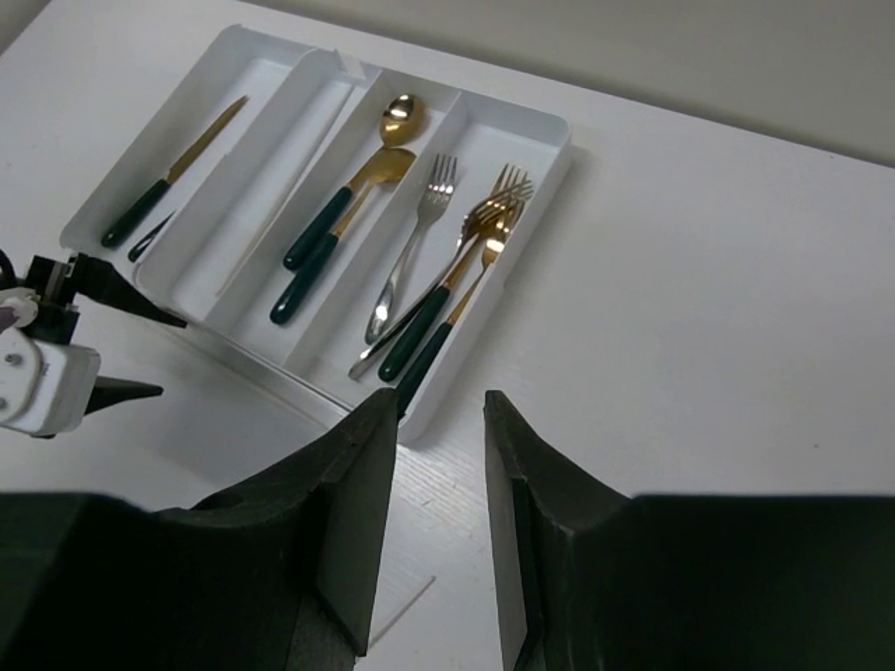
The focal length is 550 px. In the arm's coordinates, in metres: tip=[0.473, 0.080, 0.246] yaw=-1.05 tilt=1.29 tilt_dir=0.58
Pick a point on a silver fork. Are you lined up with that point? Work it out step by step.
Silver fork: at (442, 181)
Where the gripper would land if it went straight down: (521, 500)
Offset right in the picture ≈ -0.053 m
Offset up in the picture ≈ 0.246 m
Picture right, in the arm's axes = (cos(yaw), sin(yaw)) = (cos(-1.05), sin(-1.05)) = (0.498, -0.867)
Picture up, in the arm's axes = (-sin(yaw), cos(yaw)) = (0.867, 0.498)
Move = offset right × picture right + offset up × picture up = -0.053 × (0.498, -0.867) + 0.246 × (0.867, 0.498) = (0.187, 0.168) m
Target = tip + move = (0.473, 0.080) + (0.187, 0.168) = (0.660, 0.248) m
Distance to move = √(0.187² + 0.168²) = 0.251 m
Lined up (within 0.02 m)? 0.251 ≥ 0.02, so no
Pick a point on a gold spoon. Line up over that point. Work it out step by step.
Gold spoon: at (402, 119)
Where the gripper would land if it went straight down: (521, 500)
Offset right in the picture ≈ -0.087 m
Offset up in the picture ≈ 0.307 m
Picture right, in the arm's axes = (cos(yaw), sin(yaw)) = (cos(-1.05), sin(-1.05)) = (0.498, -0.867)
Picture up, in the arm's axes = (-sin(yaw), cos(yaw)) = (0.867, 0.498)
Move = offset right × picture right + offset up × picture up = -0.087 × (0.498, -0.867) + 0.307 × (0.867, 0.498) = (0.223, 0.228) m
Target = tip + move = (0.473, 0.080) + (0.223, 0.228) = (0.696, 0.308) m
Distance to move = √(0.223² + 0.228²) = 0.319 m
Already lined up (within 0.02 m)? 0.319 ≥ 0.02, so no
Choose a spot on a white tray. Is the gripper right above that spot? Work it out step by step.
White tray: at (309, 119)
Where the gripper would land if it went straight down: (521, 500)
Offset right in the picture ≈ -0.182 m
Offset up in the picture ≈ 0.340 m
Picture right, in the arm's axes = (cos(yaw), sin(yaw)) = (cos(-1.05), sin(-1.05)) = (0.498, -0.867)
Picture up, in the arm's axes = (-sin(yaw), cos(yaw)) = (0.867, 0.498)
Move = offset right × picture right + offset up × picture up = -0.182 × (0.498, -0.867) + 0.340 × (0.867, 0.498) = (0.204, 0.327) m
Target = tip + move = (0.473, 0.080) + (0.204, 0.327) = (0.677, 0.407) m
Distance to move = √(0.204² + 0.327²) = 0.385 m
Lined up (within 0.02 m)? 0.385 ≥ 0.02, so no
